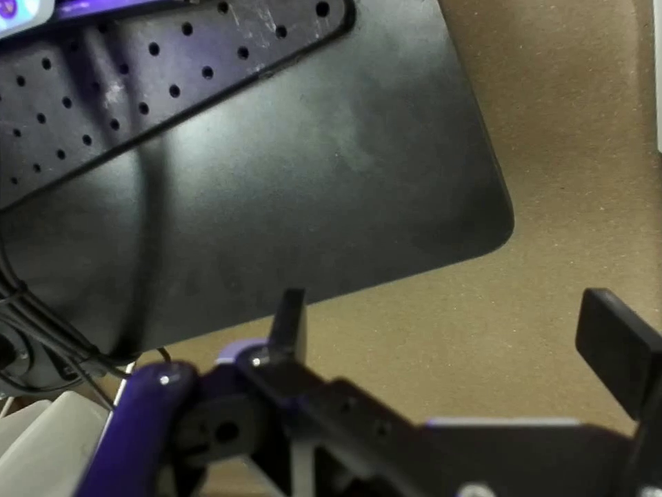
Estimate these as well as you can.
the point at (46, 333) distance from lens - 33.9 cm
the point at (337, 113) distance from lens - 28.4 cm
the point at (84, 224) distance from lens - 36.1 cm
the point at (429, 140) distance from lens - 27.2 cm
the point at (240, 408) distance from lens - 11.1 cm
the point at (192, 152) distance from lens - 31.9 cm
